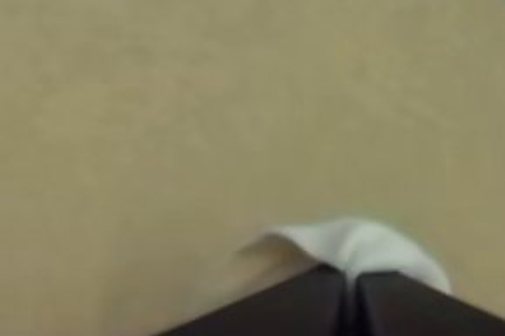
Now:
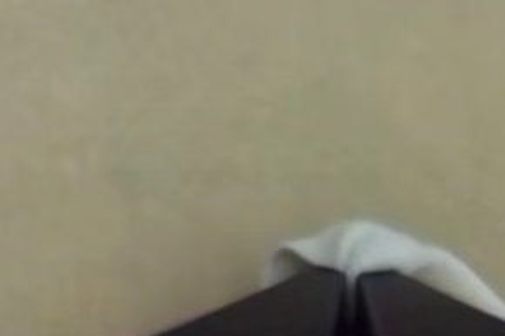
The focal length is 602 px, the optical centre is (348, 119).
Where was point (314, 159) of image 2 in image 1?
[254, 62]
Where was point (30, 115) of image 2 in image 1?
[86, 21]
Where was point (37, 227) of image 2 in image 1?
[89, 80]
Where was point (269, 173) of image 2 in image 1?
[226, 66]
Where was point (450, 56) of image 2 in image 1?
[348, 14]
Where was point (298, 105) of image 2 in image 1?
[246, 32]
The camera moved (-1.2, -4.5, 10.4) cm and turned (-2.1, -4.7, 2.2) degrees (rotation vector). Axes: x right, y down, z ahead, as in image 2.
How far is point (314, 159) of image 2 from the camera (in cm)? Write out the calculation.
Match in image 1: (254, 62)
Lens distortion: small
With the camera's turn undone = (254, 62) rotated by (2.1, 4.7, -2.2) degrees = (301, 43)
Parallax in y = 43 − 159 = -116 px
Pixels from centre = 43 − 119 = -76 px
Depth = (focal length × move down − pixels from centre × move ahead) ÷ parallax = (602 × (-4.5) − (-76) × 10.4) ÷ (-116) = (-2709 − (-790.4)) ÷ (-116) = -1918.6 ÷ (-116) = 16.5 cm
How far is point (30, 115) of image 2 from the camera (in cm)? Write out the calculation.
Match in image 1: (86, 21)
Lens distortion: too large to triangulate
Depth ≈ 13.7 cm
